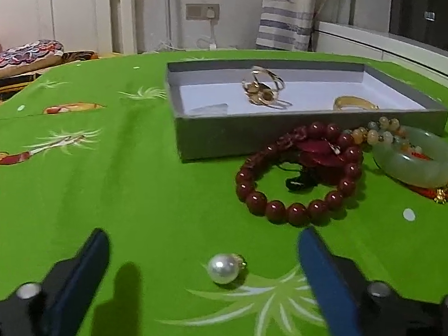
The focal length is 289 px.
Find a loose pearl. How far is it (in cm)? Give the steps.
Position in the image: (223, 269)
Endpoints: (211, 281), (237, 254)
Size in pixels = sqrt((237 - 211)^2 + (281 - 254)^2) = 37 px
True size ≈ 1.6 cm
Depth = focal length * true size / size in pixels = 289 * 1.6 / 37 = 12.5 cm
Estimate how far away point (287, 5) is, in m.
1.086
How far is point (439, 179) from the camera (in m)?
0.152
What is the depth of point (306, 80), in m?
0.361
